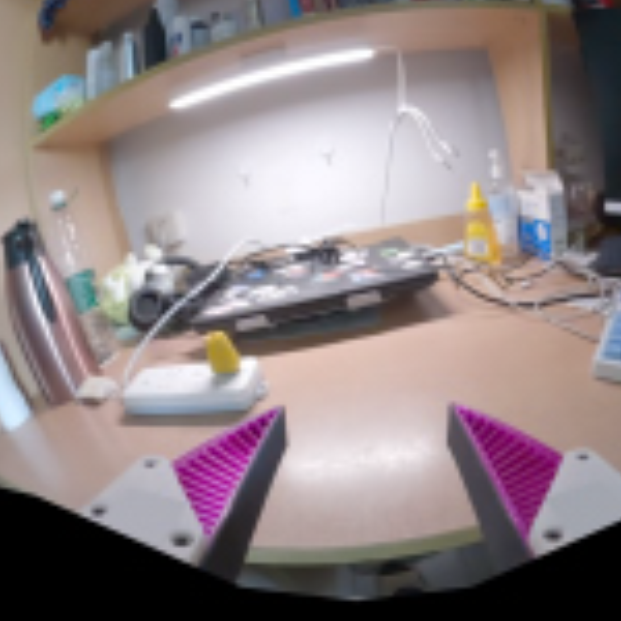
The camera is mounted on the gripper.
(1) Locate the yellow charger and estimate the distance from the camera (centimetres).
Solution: x=221, y=353, 38 centimeters
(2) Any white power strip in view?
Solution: Yes.
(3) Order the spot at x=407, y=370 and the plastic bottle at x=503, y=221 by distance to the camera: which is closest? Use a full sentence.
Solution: Measured from the camera, the closer of the spot at x=407, y=370 and the plastic bottle at x=503, y=221 is the spot at x=407, y=370.
